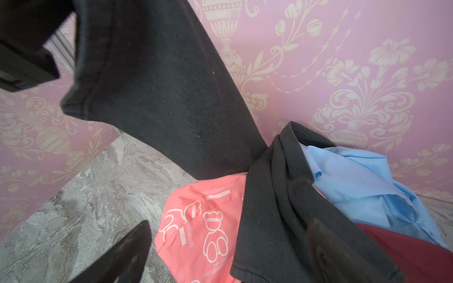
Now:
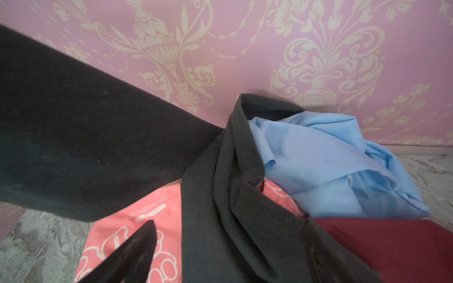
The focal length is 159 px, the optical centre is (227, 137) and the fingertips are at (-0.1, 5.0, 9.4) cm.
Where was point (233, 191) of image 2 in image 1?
[290, 188]
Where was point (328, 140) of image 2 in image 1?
[362, 169]
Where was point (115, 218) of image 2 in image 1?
[192, 191]
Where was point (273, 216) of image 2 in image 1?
[325, 208]
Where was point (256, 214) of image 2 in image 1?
[312, 204]
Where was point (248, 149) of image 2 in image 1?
[299, 161]
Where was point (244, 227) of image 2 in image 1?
[300, 213]
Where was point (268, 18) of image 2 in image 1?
[324, 71]
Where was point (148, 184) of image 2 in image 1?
[229, 167]
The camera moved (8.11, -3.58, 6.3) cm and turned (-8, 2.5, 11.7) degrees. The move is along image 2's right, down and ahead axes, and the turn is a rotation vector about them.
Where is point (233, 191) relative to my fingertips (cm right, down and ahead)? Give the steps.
In image 1: (290, 188)
Lens distortion: small
With the camera's turn undone = (290, 188) rotated by (8, -2.5, -11.7) degrees = (287, 152)
Disparity in x = 287 - 233 = 54 px
Pixels from centre = 287 - 227 = 60 px
Depth = (focal length * move right - pixels from centre * move ahead) / disparity = (159 * 8.11 - 60 * 6.3) / 54 = (1289.49 - 378) / 54 = 911.49 / 54 = 16.9 cm
Right of the camera ≈ 0.6 cm
Down from the camera ≈ 5.4 cm
From the fingertips = (right, down, depth) - fingertips = (0.6, 5.4, 16.9) - (-0.1, 5.0, 9.4) = (0.7, 0.4, 7.5) cm
Would the fingertips close on that exact spot? no
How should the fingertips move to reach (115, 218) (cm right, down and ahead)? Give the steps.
In image 1: (192, 191)
Lens distortion: small
With the camera's turn undone = (192, 191) rotated by (8, -2.5, -11.7) degrees = (195, 174)
Disparity in x = 195 - 115 = 80 px
Pixels from centre = 195 - 227 = -32 px
Depth = (focal length * move right - pixels from centre * move ahead) / disparity = (159 * 8.11 - (-32) * 6.3) / 80 = (1289.49 - (-201.6)) / 80 = 1491.09 / 80 = 18.6 cm
Right of the camera ≈ -13.1 cm
Down from the camera ≈ 8.8 cm
From the fingertips = (right, down, depth) - fingertips = (-13.1, 8.8, 18.6) - (-0.1, 5.0, 9.4) = (-13.0, 3.8, 9.2) cm
Would the fingertips close on that exact spot? no
